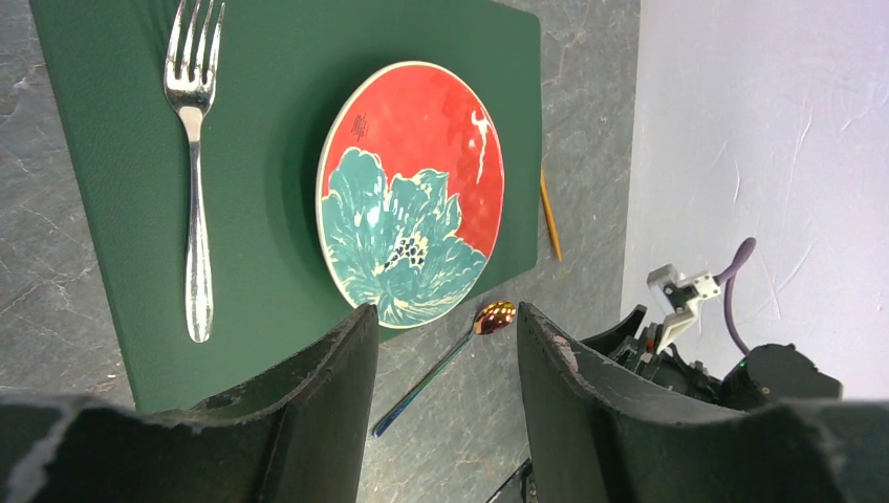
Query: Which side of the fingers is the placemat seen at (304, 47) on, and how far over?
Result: 9.5 centimeters to the left, approximately.
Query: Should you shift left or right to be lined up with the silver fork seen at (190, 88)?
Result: Hmm, left.
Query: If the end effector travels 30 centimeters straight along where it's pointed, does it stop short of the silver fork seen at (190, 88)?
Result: Nope
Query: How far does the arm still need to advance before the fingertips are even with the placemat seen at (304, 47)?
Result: 21.8 centimeters along the approach axis.
